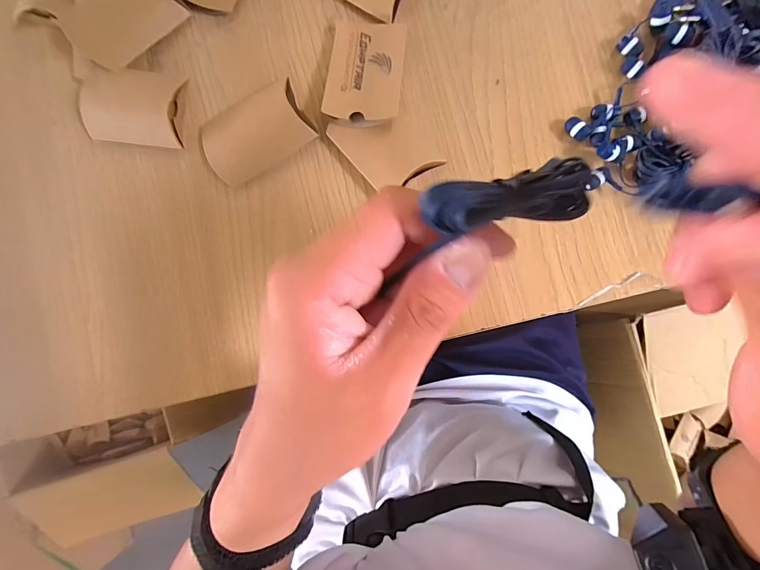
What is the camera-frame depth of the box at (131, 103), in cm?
29.4
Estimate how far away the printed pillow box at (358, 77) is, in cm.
27.3
